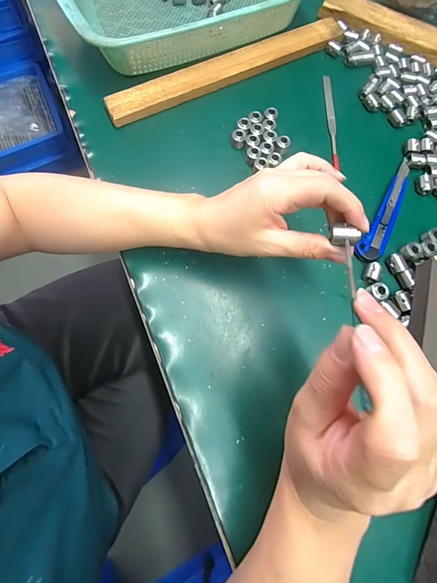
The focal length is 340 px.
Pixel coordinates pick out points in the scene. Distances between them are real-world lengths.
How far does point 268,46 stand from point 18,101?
0.88 meters

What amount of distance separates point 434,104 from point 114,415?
20.37 inches

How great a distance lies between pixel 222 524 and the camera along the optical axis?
30.1cm

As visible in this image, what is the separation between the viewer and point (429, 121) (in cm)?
36.1

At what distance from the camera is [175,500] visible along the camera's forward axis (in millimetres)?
968

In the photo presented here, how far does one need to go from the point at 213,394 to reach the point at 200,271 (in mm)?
105

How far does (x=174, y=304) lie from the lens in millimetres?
327

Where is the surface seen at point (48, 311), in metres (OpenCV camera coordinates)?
(-0.191, 0.015, 0.402)

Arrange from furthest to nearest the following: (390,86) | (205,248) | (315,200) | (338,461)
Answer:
(390,86)
(205,248)
(315,200)
(338,461)

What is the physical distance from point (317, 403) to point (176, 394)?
0.519 ft

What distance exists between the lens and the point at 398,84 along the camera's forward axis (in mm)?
365

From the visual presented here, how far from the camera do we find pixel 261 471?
0.31 meters

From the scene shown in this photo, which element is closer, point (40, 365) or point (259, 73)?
point (40, 365)

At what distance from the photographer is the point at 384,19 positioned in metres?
0.37

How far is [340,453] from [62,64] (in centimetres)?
44.5

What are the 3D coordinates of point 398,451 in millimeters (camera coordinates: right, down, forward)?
(62, 51, 135)

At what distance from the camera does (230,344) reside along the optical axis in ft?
1.06

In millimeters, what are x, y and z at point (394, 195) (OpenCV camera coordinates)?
(187, -106, 349)

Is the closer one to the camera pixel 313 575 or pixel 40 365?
pixel 313 575

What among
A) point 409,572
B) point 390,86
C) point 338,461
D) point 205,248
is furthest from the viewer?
point 390,86

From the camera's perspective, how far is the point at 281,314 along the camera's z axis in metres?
0.33

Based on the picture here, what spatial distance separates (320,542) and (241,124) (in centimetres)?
33.7

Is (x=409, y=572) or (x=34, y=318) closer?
(x=409, y=572)
